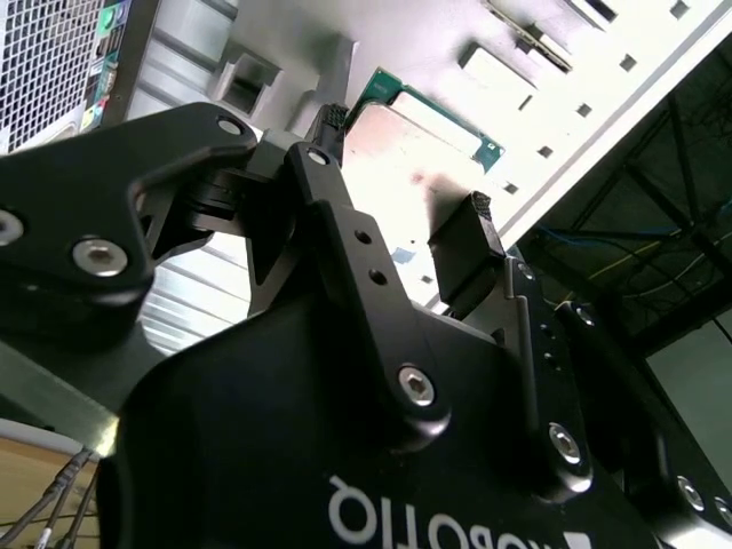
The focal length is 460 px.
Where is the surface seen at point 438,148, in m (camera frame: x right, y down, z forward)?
(0.024, -0.040, 0.147)

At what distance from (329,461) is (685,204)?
158.1 centimetres

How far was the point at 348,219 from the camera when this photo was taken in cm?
9.4

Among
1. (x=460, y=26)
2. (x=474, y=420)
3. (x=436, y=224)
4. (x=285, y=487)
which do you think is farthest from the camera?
(x=460, y=26)

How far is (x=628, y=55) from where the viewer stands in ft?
1.03

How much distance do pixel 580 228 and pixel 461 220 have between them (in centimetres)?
129.4

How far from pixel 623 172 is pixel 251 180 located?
1368mm

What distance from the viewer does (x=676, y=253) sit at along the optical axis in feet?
4.54

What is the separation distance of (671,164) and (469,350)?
1440 millimetres

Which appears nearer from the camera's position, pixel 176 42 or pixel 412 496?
pixel 412 496

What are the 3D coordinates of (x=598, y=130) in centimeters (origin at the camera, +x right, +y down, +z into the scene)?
(18.2, -11.0, 34.8)

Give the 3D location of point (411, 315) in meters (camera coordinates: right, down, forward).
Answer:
(0.008, 0.007, 0.081)

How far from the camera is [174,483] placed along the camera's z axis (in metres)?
0.05

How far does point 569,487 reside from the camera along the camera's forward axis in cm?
7.2

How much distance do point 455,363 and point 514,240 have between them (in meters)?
0.34

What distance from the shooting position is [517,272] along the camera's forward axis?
0.13 meters

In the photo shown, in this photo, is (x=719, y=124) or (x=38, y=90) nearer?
(x=38, y=90)

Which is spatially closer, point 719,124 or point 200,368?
point 200,368

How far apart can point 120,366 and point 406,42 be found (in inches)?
11.75

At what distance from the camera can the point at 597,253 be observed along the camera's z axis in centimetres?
138.1

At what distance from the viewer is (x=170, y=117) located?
0.10m

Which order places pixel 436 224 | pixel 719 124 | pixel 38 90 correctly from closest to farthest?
pixel 436 224 < pixel 38 90 < pixel 719 124

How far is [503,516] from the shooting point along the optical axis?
69 mm
